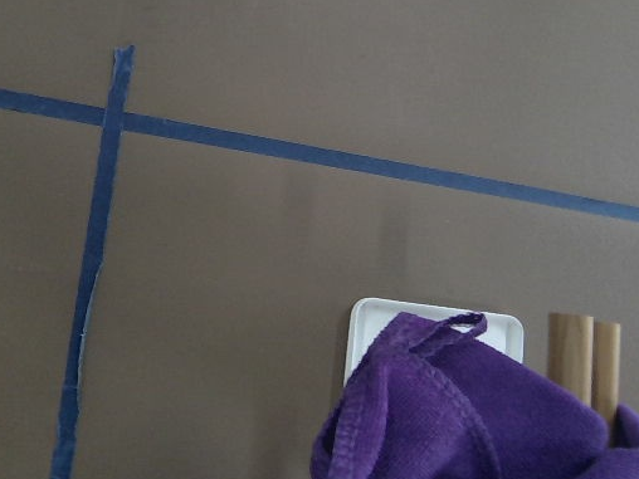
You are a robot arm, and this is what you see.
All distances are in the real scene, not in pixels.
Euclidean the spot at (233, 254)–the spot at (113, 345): 76mm
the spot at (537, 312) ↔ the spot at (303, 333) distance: 152mm
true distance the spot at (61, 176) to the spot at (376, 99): 183mm
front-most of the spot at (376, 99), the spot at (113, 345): the spot at (113, 345)
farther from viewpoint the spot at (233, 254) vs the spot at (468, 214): the spot at (468, 214)
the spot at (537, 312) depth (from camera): 373mm
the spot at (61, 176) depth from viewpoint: 290mm
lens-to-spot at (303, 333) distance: 325mm
